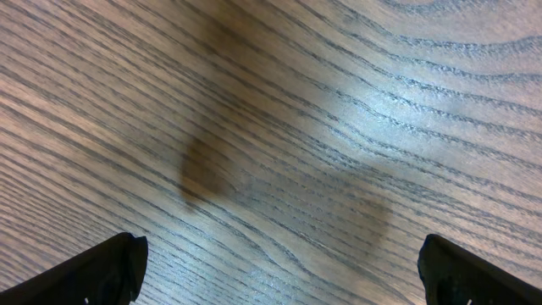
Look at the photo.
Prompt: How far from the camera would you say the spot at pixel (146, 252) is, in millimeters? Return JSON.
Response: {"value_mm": 98}

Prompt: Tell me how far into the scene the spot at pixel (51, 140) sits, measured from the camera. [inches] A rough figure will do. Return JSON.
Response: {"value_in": 5}

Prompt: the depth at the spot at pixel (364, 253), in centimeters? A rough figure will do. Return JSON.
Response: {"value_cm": 12}

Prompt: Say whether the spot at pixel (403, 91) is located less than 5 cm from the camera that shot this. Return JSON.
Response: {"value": false}

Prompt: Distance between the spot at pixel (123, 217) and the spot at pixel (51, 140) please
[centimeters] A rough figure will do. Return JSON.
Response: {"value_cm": 4}

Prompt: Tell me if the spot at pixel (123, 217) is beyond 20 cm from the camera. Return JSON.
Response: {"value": false}

